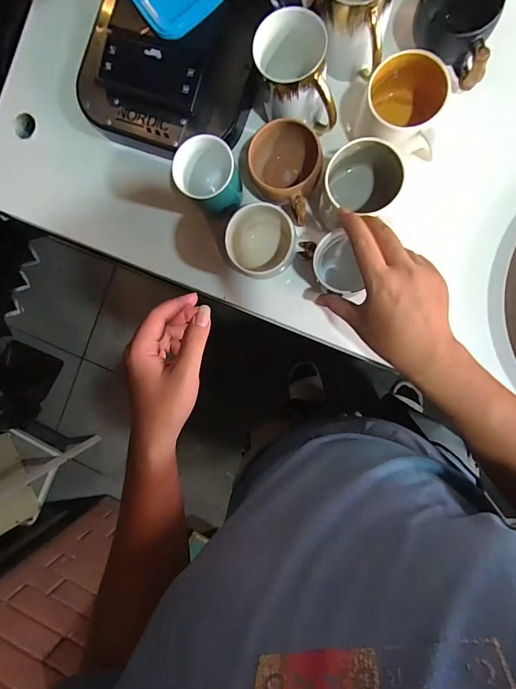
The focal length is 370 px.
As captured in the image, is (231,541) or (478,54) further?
(478,54)

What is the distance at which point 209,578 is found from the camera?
242mm

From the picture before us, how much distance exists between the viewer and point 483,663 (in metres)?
0.152

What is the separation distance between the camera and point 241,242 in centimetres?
44.3

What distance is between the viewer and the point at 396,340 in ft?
1.047

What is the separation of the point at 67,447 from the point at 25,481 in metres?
0.253

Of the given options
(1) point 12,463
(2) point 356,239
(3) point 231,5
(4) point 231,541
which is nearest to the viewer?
(4) point 231,541

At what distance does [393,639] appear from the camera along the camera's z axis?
0.167m

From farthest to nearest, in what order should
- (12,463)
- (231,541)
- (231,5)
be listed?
(12,463), (231,5), (231,541)

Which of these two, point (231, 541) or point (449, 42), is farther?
point (449, 42)

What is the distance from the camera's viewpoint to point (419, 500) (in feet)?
0.918

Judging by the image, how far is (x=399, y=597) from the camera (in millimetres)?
187

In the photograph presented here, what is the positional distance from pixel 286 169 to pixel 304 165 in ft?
0.071

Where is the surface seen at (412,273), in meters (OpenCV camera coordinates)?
(0.130, -0.059, 0.308)

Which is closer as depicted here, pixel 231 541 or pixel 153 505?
pixel 231 541

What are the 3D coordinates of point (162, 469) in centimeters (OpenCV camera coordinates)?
(-8.5, 11.0, 32.5)

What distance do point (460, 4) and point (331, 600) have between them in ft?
1.858

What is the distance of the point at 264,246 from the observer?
0.446m

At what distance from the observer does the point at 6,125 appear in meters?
0.501

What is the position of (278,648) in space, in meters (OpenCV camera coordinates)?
(0.010, 0.146, 0.176)

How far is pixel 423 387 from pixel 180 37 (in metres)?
0.452

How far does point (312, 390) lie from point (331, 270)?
0.999 meters

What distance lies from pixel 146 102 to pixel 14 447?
4.287ft
